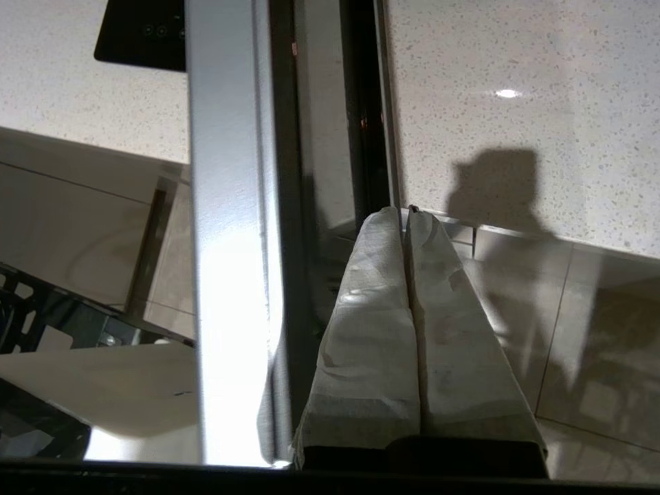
How far is point [82, 24] from me, looking through this camera?
[1] 118.7 centimeters [2] 252.2 centimeters [3] 55.9 centimeters [4] 26.3 centimeters
Answer: 3
How far away from the viewer does point [141, 21] sit?
[1] 107.0 centimeters [2] 52.4 centimeters
Answer: 2
For this image, determine the depth of point [507, 243].
[1] 19.2 centimeters [2] 39.6 centimeters [3] 9.3 centimeters
Answer: 2
